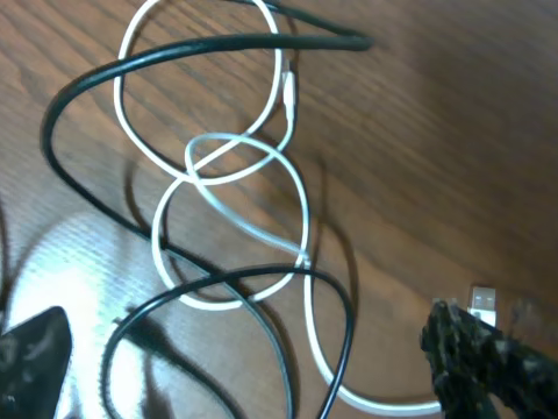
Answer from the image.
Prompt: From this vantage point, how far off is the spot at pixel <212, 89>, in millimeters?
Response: 210 mm

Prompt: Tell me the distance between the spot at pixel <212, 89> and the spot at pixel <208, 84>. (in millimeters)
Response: 3 mm

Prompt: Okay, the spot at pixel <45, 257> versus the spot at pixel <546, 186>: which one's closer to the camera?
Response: The spot at pixel <45, 257>

